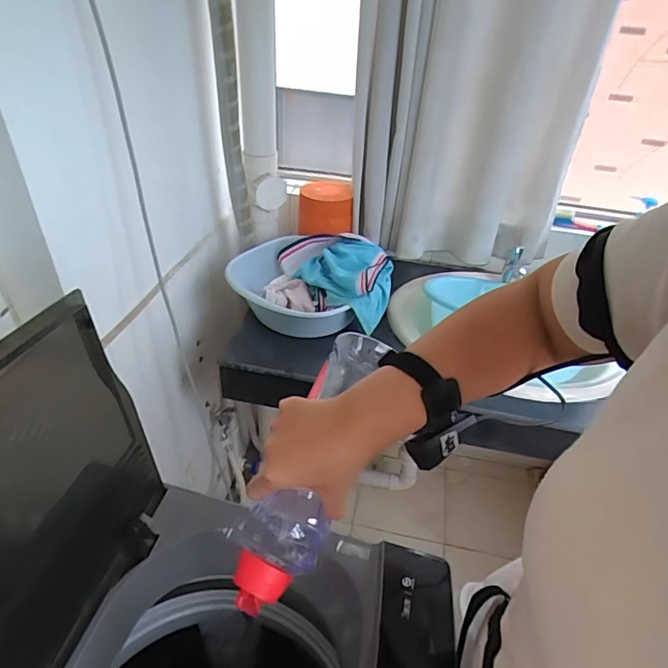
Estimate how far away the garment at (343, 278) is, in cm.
100.7
